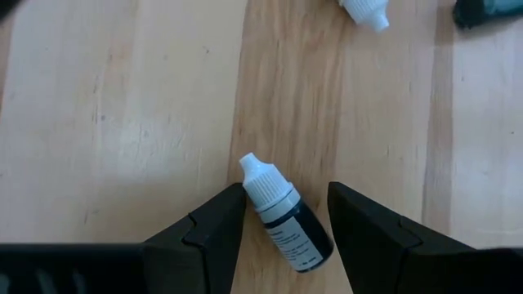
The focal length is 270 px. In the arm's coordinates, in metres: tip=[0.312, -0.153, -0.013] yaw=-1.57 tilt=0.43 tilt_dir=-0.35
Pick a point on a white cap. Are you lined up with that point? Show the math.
White cap: at (267, 187)
Spot straight below the gripper: (287, 195)
Offset right in the image ≈ -0.011 m
Offset up in the image ≈ 0.005 m
Image right, in the arm's axes = (cos(yaw), sin(yaw)) = (cos(-1.57), sin(-1.57)) = (0.001, -1.000)
Image up, in the arm's axes = (-sin(yaw), cos(yaw)) = (1.000, 0.001)
Move = offset right × image right + offset up × image up = -0.011 × (0.001, -1.000) + 0.005 × (1.000, 0.001) = (0.005, 0.011) m
Target = tip + move = (0.312, -0.153) + (0.005, 0.011) = (0.317, -0.142) m
Length of the move = √(0.005² + 0.011²) = 0.012 m
Lined up (within 0.02 m)? 0.012 < 0.02, so yes
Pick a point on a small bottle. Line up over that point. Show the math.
Small bottle: at (298, 235)
Spot straight below the gripper: (287, 195)
Offset right in the image ≈ -0.001 m
Offset up in the image ≈ -0.012 m
Image right, in the arm's axes = (cos(yaw), sin(yaw)) = (cos(-1.57), sin(-1.57)) = (0.001, -1.000)
Image up, in the arm's axes = (-sin(yaw), cos(yaw)) = (1.000, 0.001)
Move = offset right × image right + offset up × image up = -0.001 × (0.001, -1.000) + (-0.012) × (1.000, 0.001) = (-0.012, 0.001) m
Target = tip + move = (0.312, -0.153) + (-0.012, 0.001) = (0.300, -0.152) m
Length of the move = √((-0.012)² + 0.001²) = 0.012 m
Lined up already (within 0.02 m)? 0.012 < 0.02, so yes
